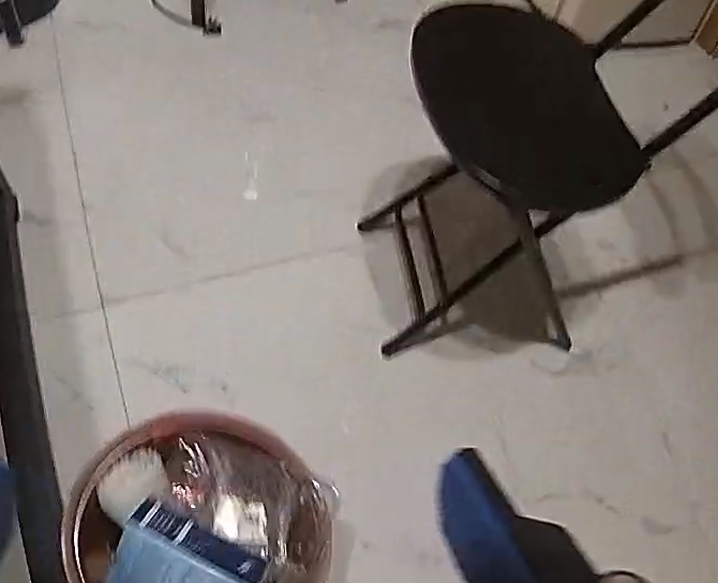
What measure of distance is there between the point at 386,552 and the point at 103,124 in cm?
86.9

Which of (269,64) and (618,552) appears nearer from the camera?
(618,552)

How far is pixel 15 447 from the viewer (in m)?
0.775

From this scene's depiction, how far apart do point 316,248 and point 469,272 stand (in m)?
0.254

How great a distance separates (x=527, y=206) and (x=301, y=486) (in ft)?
1.133

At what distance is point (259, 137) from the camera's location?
1.144 m

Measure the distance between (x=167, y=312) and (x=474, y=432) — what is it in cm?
49.4

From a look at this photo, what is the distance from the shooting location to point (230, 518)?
0.613 m

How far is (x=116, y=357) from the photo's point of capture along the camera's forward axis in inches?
36.08

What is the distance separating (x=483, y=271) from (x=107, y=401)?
0.552m

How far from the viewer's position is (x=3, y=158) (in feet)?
3.426

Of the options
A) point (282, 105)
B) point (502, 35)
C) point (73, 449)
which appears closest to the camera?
point (502, 35)

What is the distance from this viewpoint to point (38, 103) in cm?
111.1

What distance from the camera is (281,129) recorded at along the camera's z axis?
116.3 cm

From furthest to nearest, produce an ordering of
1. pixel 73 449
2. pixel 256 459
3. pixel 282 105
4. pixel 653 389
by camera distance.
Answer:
pixel 282 105
pixel 653 389
pixel 73 449
pixel 256 459

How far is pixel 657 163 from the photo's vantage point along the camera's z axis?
1.298 meters

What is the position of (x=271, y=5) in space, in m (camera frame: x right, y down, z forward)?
(-0.169, -0.614, 1.320)

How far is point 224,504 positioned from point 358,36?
1021mm

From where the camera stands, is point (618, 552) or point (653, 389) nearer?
point (618, 552)

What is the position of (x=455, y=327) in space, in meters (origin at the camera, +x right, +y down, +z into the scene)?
(0.154, 0.056, 1.035)

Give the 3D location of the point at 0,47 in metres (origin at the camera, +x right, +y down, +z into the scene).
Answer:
(-0.731, -0.520, 1.168)

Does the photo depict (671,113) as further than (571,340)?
Yes

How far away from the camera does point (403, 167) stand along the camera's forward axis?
116.4 centimetres
